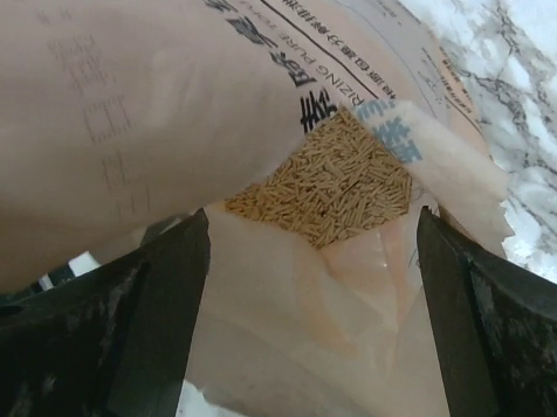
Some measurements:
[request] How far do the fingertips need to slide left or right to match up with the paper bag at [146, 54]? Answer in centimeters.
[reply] left by 3 cm
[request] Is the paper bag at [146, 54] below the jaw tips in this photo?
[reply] no
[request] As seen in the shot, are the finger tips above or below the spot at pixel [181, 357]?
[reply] above
